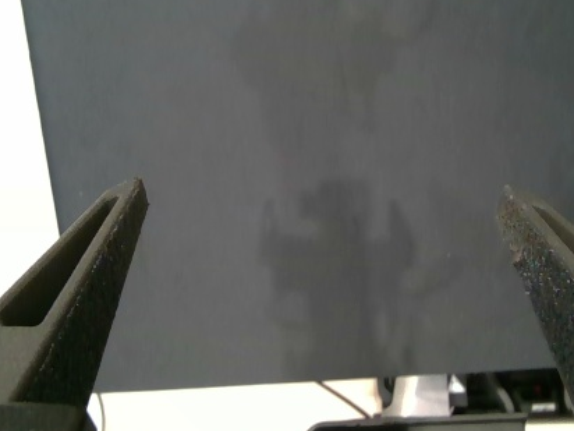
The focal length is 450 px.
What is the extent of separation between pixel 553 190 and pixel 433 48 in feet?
0.52

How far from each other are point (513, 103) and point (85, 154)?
0.38 meters

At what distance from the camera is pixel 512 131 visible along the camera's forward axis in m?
0.38

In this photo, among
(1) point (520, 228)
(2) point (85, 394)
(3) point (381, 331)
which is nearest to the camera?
(2) point (85, 394)

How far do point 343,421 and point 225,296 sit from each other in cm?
17.1

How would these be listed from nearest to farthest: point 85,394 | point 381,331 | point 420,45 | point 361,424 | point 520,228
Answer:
point 85,394
point 520,228
point 420,45
point 381,331
point 361,424

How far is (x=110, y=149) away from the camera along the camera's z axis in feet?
1.38

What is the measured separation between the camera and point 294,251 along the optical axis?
1.352 ft

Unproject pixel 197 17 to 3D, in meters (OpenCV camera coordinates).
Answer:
(-0.080, -0.176, 0.398)

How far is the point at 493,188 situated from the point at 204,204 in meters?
0.26

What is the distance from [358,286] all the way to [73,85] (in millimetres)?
322

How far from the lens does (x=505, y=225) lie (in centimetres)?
12.2

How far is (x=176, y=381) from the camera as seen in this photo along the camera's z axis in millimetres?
437

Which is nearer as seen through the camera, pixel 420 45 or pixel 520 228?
pixel 520 228

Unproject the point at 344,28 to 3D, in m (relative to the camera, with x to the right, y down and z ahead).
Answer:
(0.050, -0.160, 0.386)

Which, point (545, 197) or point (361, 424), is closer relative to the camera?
point (545, 197)

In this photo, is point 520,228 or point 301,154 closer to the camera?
point 520,228

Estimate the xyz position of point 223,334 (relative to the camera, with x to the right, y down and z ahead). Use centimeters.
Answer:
(-6.0, 11.2, 42.7)

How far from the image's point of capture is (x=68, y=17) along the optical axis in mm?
410

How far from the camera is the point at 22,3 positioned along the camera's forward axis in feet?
1.36

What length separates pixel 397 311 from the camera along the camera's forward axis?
0.41 m

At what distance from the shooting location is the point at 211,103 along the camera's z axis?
405mm

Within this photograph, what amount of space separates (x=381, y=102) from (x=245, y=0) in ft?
0.48
